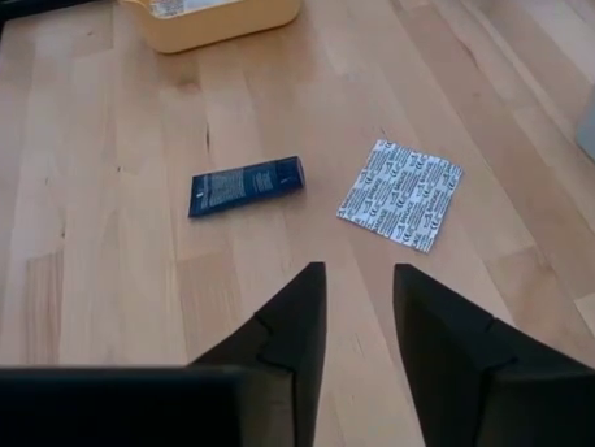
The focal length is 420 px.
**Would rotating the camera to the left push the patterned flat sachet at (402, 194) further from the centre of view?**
Yes.

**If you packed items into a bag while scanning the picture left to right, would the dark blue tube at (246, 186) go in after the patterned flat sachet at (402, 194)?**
No.

